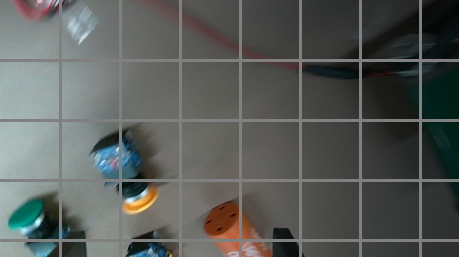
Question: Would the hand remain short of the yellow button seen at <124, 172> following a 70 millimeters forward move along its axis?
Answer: yes

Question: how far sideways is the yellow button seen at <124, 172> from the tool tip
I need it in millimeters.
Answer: left by 64 millimeters

